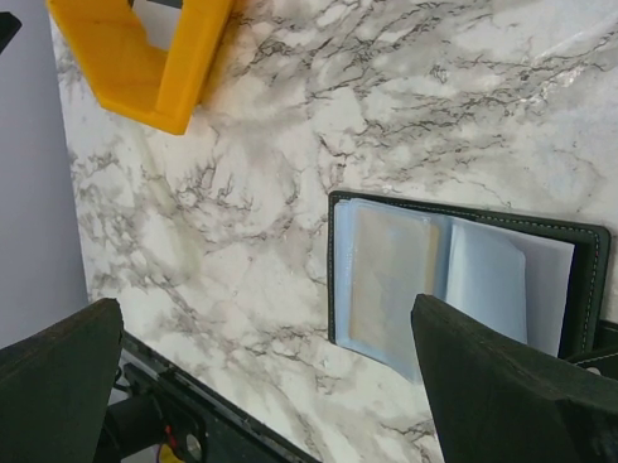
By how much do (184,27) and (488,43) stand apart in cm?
20.6

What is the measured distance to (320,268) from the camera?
34.2 cm

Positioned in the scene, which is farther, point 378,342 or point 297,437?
point 297,437

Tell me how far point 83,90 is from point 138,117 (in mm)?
287

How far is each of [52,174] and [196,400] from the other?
436 mm

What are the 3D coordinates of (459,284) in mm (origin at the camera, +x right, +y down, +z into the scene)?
(76, 27, 254)

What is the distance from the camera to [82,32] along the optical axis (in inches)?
16.52

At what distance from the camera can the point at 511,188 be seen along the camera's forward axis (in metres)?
0.235

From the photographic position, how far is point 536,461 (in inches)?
3.03

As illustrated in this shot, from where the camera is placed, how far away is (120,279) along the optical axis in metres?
0.631

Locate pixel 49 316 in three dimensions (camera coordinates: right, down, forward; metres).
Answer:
(-0.412, 0.134, 0.763)

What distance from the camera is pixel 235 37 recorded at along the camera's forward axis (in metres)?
0.369

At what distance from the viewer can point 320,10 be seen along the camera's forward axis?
0.303 meters

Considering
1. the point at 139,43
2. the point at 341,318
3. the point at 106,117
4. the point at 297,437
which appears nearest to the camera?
the point at 341,318

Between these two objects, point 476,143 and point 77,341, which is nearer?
point 77,341

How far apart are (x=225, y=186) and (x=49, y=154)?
0.457m

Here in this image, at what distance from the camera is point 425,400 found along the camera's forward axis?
0.962 feet

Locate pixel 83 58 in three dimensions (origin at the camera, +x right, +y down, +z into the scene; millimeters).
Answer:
(-185, -142, 398)

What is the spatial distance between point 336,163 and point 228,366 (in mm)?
241

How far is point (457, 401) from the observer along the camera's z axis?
11.1 centimetres

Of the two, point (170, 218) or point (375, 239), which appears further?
point (170, 218)

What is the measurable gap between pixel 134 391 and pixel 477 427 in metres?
0.617

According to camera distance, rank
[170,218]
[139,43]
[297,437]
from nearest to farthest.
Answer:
[297,437]
[139,43]
[170,218]
